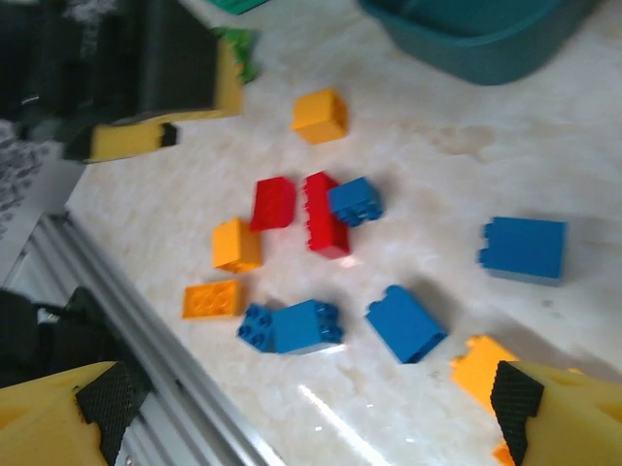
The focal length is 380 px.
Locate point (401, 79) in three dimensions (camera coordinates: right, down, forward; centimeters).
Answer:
(7.7, -13.5, 32.5)

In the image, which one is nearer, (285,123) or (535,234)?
(535,234)

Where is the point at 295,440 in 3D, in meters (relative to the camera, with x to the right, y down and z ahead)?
(-0.011, 0.153, 0.286)

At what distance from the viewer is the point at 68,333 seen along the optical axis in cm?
39.1

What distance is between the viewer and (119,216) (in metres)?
0.499

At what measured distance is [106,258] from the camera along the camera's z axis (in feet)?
1.640

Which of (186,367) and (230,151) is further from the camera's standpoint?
(230,151)

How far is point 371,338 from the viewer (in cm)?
27.7

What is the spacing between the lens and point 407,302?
239mm

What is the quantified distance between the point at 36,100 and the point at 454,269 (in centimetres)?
24.7

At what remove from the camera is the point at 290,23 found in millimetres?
423

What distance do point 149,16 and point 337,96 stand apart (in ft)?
0.626

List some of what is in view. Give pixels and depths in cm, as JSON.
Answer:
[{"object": "big blue block", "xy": [523, 249], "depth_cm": 21.3}]

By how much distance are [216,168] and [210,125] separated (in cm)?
6.3

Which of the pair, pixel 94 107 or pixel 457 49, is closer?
pixel 94 107

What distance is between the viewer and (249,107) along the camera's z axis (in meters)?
0.421

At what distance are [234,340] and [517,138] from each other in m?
0.277

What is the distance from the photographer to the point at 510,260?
21.5 cm
